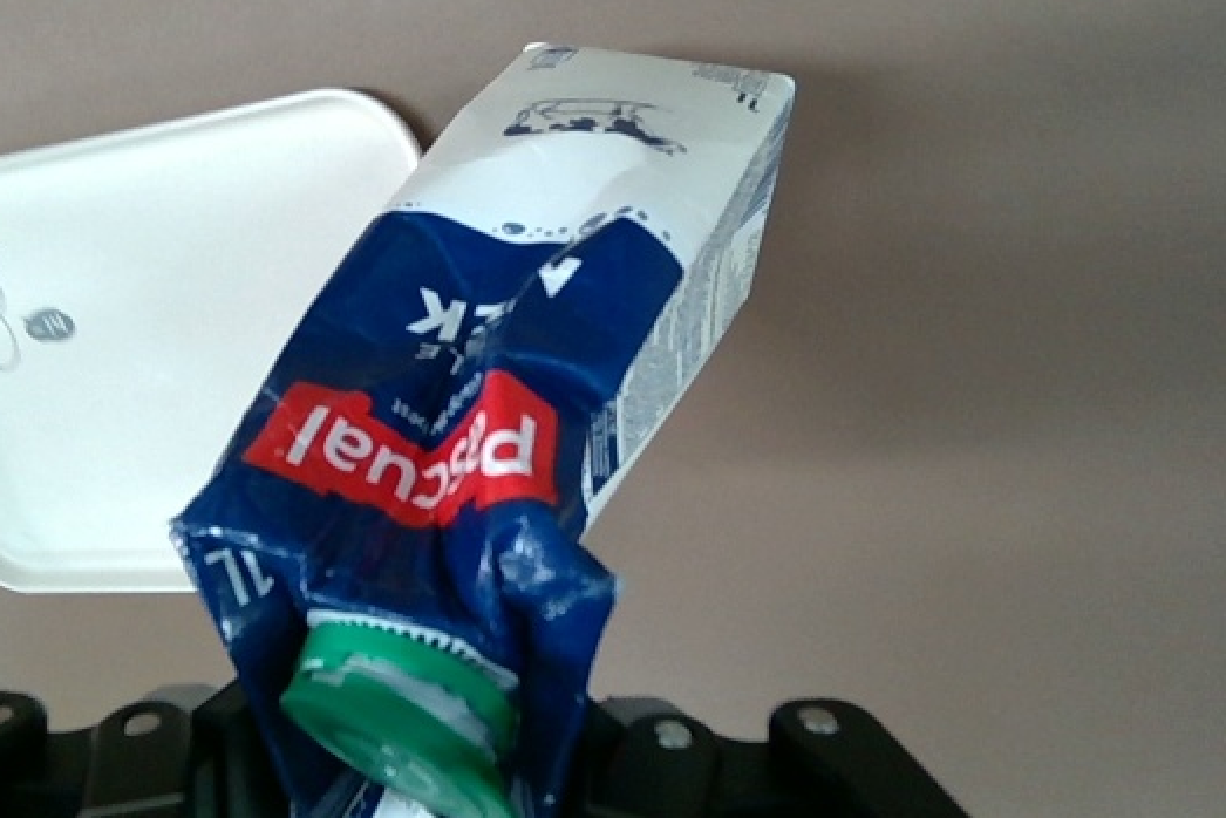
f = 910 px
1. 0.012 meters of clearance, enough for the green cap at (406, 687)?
No
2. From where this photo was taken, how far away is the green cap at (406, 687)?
10 centimeters
